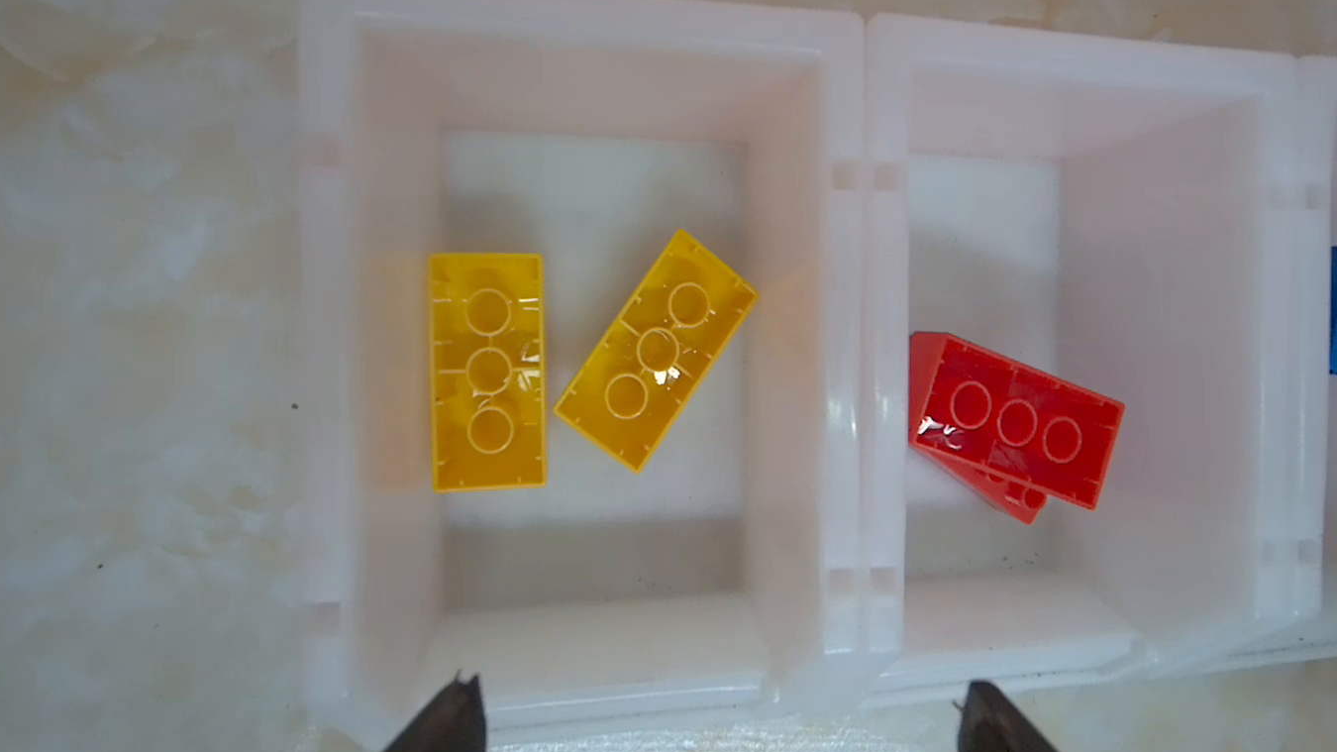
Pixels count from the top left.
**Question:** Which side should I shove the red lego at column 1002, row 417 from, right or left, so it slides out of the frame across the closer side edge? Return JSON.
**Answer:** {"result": "left"}

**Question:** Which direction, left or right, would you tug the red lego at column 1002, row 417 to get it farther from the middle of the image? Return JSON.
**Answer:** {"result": "right"}

